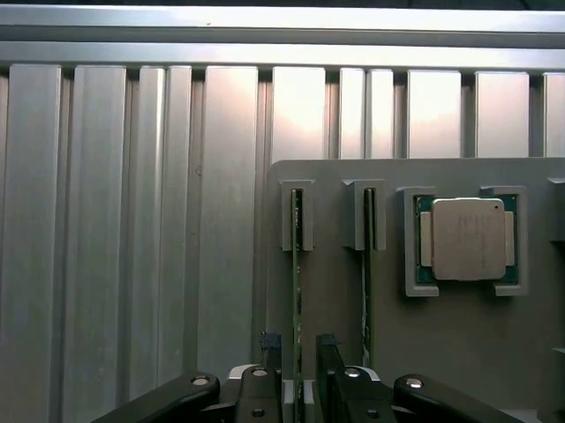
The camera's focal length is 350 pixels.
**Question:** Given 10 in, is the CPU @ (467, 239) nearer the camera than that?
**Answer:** yes

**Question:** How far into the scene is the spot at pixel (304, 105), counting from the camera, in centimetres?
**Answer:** around 20.4 cm

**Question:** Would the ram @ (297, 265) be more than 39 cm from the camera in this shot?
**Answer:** no

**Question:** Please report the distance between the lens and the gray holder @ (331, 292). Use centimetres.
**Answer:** around 19.3 cm

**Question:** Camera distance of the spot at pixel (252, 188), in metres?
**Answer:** around 0.203 m

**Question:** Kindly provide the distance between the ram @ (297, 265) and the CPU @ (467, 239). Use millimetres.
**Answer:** around 89 mm

